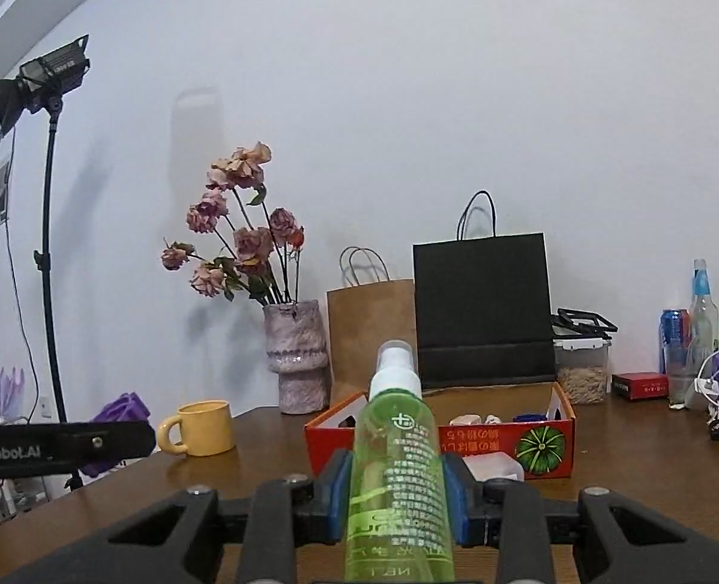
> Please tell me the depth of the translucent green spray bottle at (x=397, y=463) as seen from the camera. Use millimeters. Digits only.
117
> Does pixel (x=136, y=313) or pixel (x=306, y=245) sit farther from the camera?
pixel (x=136, y=313)
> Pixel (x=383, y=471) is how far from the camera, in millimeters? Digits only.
115
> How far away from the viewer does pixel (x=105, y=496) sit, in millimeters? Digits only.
507
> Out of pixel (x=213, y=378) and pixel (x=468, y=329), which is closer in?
pixel (x=468, y=329)
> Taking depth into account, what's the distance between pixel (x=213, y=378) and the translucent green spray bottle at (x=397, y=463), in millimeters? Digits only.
1121
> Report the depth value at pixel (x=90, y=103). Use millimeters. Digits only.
1381
